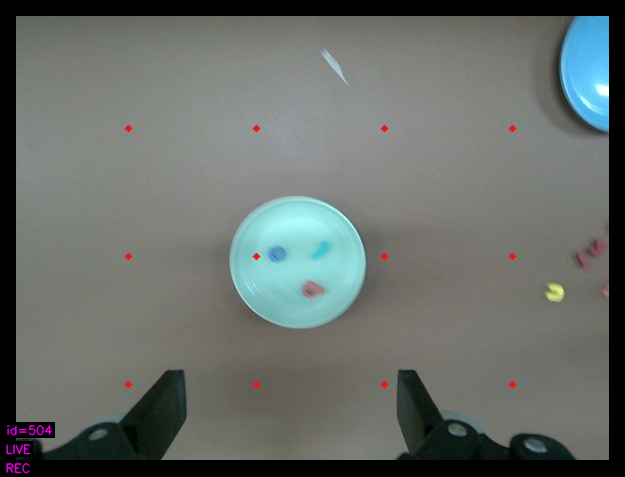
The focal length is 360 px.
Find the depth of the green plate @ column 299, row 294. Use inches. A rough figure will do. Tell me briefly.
22 inches from the camera.
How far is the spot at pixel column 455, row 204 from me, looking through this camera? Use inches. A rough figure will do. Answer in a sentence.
It's about 21 inches away.
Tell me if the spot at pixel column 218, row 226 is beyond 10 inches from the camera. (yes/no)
Yes.
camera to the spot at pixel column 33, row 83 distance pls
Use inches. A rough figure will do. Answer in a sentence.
Its depth is about 19 inches.
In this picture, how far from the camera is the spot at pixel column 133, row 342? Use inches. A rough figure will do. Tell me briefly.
22 inches.
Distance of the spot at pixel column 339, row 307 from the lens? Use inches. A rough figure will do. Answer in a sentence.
It's roughly 21 inches from the lens.
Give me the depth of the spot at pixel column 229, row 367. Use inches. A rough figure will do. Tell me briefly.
Estimated at 23 inches.
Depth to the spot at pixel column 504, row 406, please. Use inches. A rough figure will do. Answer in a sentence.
That's 24 inches.
